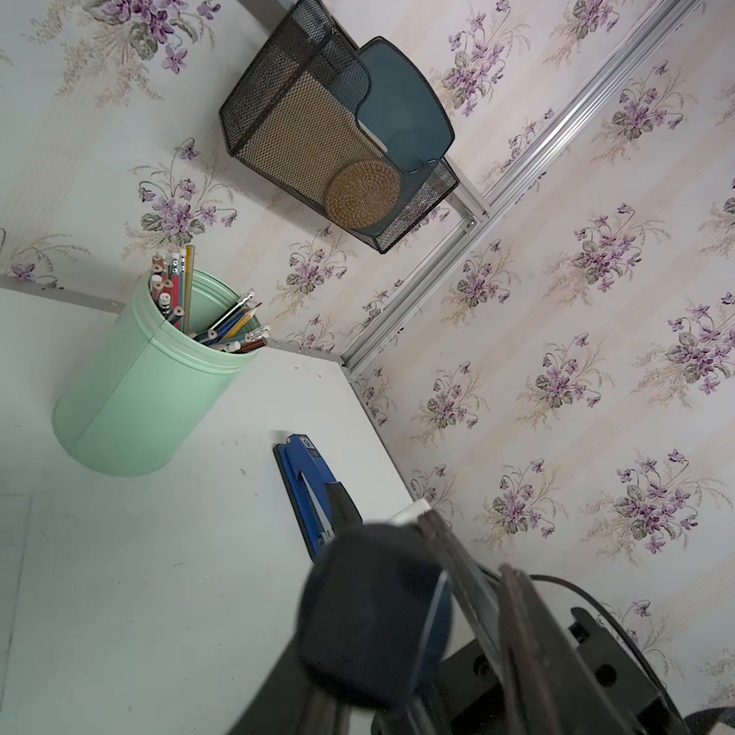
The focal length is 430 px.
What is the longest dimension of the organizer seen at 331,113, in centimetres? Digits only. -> 27.2
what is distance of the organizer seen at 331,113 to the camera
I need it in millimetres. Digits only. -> 436
